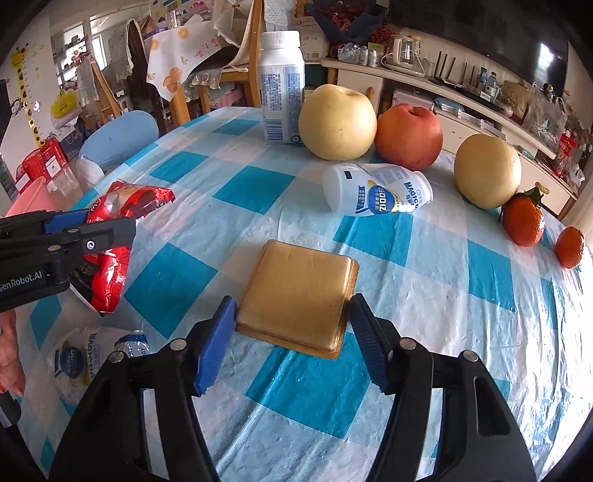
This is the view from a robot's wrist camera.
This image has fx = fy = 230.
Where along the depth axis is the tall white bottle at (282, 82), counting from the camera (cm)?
The tall white bottle at (282, 82) appears at a camera distance of 18.5 centimeters.
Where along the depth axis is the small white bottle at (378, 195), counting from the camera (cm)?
The small white bottle at (378, 195) appears at a camera distance of 14.6 centimeters.
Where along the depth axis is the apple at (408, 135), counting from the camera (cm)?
The apple at (408, 135) appears at a camera distance of 17.6 centimeters.
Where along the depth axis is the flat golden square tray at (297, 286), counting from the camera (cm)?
The flat golden square tray at (297, 286) appears at a camera distance of 11.9 centimeters.
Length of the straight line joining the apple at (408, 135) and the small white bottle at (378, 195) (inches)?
The estimated distance from the small white bottle at (378, 195) to the apple at (408, 135) is 3.5 inches.
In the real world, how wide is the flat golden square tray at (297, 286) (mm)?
A grasp on the flat golden square tray at (297, 286) requires a jaw opening of about 56 millimeters.
